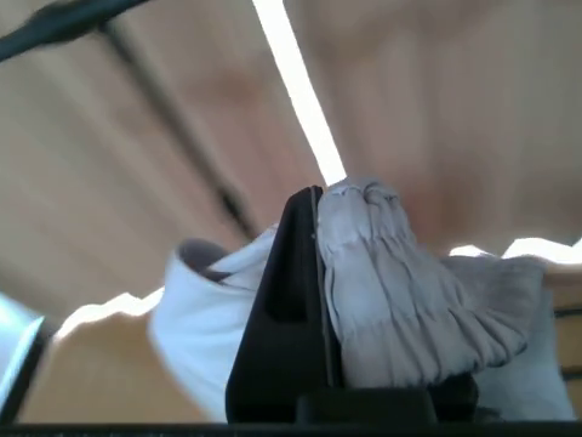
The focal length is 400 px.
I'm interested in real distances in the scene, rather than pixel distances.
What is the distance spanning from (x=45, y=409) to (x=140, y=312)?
0.465 meters

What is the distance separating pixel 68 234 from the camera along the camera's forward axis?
1.208 meters

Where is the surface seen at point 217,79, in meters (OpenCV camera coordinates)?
(-0.141, -0.268, 0.763)

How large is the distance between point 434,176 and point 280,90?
42.0 centimetres

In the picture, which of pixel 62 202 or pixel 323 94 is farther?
pixel 62 202

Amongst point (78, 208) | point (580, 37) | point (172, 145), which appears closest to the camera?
point (580, 37)

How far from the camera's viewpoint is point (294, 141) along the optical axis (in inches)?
34.38

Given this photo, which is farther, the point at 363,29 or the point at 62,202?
the point at 62,202

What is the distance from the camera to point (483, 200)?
987mm

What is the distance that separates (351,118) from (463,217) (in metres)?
0.457

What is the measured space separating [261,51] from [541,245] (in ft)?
3.208

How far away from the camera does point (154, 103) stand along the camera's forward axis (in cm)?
80.2

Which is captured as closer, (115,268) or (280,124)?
(280,124)

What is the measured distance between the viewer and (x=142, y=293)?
1503 millimetres

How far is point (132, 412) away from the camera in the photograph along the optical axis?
4.310 feet

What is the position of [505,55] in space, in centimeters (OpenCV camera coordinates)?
(37.4, -28.5, 68.1)

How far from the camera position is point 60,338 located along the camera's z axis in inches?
64.17

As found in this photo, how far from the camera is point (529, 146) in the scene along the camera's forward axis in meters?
0.852

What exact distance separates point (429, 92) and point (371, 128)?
13.9 centimetres

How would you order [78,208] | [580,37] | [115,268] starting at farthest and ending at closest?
[115,268]
[78,208]
[580,37]

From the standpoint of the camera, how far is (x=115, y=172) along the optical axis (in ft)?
3.237

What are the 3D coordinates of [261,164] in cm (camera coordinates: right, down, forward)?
(-7.0, -12.9, 94.2)

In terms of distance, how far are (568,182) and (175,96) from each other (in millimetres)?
919
